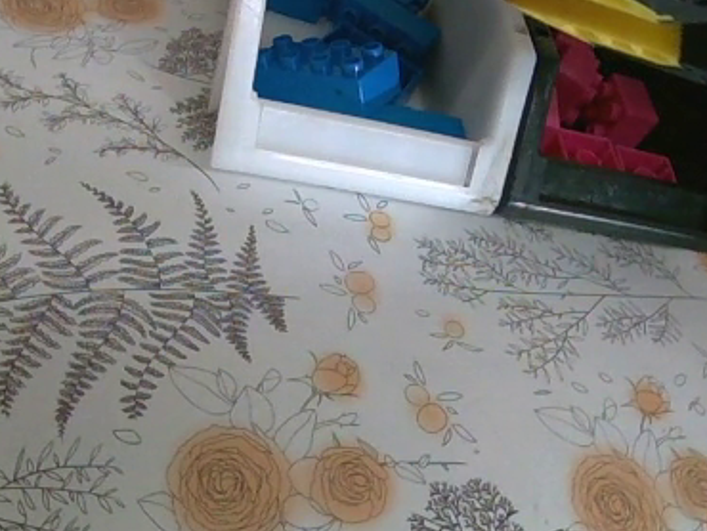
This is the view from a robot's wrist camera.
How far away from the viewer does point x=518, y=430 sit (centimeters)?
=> approximately 29 centimeters
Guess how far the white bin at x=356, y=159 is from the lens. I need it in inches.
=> approximately 12 inches
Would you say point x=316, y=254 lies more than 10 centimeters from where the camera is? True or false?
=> true
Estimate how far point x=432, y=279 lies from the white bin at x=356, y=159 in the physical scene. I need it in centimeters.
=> approximately 6 centimeters
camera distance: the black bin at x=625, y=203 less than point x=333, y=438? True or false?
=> false
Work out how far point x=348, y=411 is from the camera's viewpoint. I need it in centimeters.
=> approximately 27 centimeters
